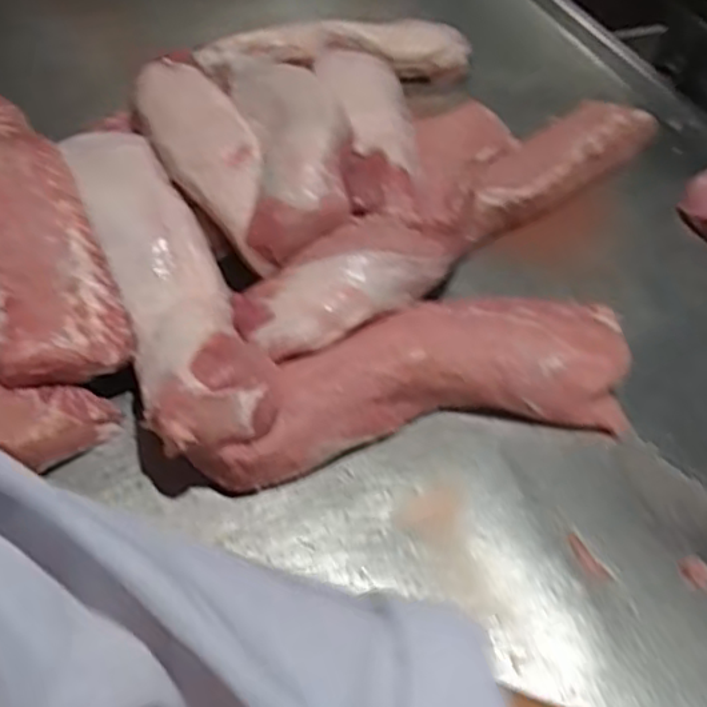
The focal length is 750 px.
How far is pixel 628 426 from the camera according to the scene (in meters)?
0.761

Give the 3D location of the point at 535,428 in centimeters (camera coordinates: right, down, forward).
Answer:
(18.3, 7.6, 75.1)

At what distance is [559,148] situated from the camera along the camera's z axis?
1004 mm

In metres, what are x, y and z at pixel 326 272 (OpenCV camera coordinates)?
(-0.027, -0.080, 0.743)

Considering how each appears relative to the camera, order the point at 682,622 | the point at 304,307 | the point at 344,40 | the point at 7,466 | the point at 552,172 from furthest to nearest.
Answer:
the point at 344,40 > the point at 552,172 > the point at 304,307 > the point at 682,622 > the point at 7,466

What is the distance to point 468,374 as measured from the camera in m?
0.727

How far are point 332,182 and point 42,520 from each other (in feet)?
1.925

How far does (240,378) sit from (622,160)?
733 millimetres

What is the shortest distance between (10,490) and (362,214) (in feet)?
2.038

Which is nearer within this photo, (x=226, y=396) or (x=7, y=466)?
(x=7, y=466)

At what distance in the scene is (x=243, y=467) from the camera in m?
0.664

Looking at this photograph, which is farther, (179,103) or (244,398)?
(179,103)

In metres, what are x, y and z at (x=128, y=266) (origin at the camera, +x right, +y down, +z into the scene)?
(-0.234, -0.091, 0.777)

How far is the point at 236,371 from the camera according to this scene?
2.109 ft

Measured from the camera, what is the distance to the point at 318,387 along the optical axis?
700 mm

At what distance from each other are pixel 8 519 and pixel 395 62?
110.1cm

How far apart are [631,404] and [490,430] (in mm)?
161

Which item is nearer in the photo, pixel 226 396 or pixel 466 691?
pixel 466 691

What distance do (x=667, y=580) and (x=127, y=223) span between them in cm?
63.7

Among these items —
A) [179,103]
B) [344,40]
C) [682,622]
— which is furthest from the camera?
[344,40]

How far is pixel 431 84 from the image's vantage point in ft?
3.992

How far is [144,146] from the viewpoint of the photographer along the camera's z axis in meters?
0.867

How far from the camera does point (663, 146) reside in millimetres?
1145
